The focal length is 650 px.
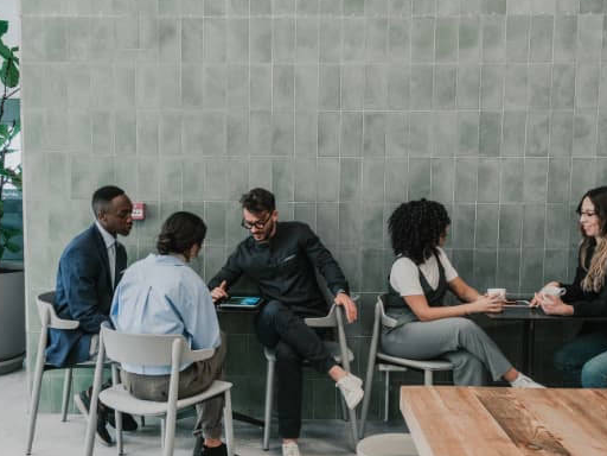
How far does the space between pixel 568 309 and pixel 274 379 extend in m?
1.59

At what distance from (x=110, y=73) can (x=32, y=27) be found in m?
0.51

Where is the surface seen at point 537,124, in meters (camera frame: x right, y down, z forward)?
(1.33, -0.59, 3.76)

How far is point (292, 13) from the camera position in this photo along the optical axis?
368 centimetres

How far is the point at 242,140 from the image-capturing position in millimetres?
3749

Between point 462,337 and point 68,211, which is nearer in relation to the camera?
point 462,337

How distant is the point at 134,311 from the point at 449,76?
7.32ft

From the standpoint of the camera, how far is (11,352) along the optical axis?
462cm

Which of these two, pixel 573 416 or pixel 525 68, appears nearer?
pixel 573 416

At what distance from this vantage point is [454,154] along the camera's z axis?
148 inches

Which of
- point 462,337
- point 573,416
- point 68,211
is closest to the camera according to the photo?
point 573,416

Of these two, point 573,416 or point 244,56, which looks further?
point 244,56

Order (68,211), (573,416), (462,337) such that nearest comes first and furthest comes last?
1. (573,416)
2. (462,337)
3. (68,211)

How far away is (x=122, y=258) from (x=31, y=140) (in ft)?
2.99

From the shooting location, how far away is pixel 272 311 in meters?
3.35

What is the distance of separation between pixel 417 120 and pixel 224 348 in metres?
1.74

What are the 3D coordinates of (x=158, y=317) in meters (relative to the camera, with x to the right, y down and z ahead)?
(-0.59, 0.36, 2.60)

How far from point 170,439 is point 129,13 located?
2424 millimetres

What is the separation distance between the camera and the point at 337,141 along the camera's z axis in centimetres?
375

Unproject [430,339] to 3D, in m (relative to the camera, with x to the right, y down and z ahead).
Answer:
(0.63, 0.55, 3.24)

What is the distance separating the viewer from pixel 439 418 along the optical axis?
66.4 inches

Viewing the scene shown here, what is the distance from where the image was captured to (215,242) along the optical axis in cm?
380

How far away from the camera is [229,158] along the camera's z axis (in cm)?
376
